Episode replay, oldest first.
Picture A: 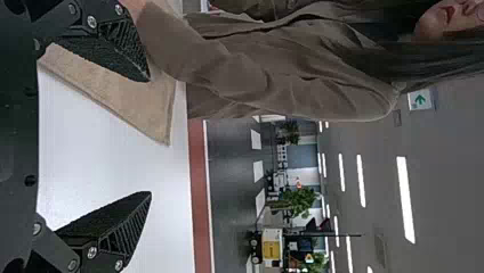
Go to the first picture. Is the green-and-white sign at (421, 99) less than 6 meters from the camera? yes
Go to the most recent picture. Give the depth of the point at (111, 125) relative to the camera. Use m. around 0.38 meters
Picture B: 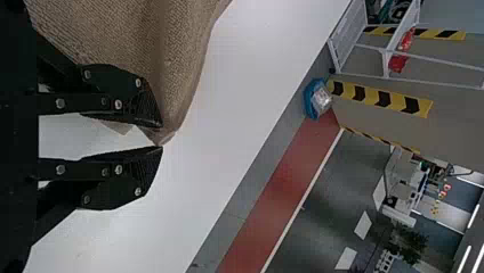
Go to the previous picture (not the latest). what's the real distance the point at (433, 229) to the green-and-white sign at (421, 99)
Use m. around 1.60 meters
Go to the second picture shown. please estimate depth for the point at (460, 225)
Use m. around 10.36 meters
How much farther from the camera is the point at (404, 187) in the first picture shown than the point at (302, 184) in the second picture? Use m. 1.04 meters
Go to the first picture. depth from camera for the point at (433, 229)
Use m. around 2.99 meters
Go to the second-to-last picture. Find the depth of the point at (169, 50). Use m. around 0.47 meters
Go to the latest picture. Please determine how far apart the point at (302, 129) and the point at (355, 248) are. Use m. around 5.76 meters
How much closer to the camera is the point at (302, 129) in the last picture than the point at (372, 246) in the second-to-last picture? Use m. 3.25 meters
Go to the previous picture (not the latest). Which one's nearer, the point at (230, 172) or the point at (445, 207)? the point at (445, 207)
